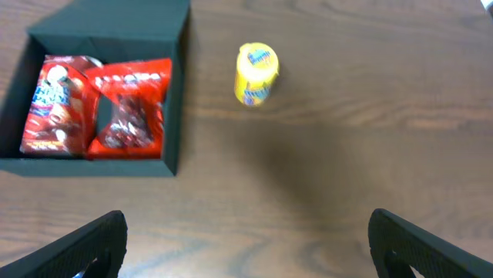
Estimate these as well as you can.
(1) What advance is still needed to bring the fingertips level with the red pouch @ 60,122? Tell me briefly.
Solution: Around 22.2 cm forward.
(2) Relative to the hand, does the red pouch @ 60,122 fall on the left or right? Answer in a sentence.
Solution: For the red pouch @ 60,122, it's left.
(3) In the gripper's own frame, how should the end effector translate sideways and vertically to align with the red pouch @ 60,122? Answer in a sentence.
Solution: The gripper should go 23.6 cm left and 4.2 cm down.
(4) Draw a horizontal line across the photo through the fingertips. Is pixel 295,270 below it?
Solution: Yes.
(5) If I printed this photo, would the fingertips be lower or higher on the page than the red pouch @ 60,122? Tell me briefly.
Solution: In the photo, the fingertips appear lower than the red pouch @ 60,122.
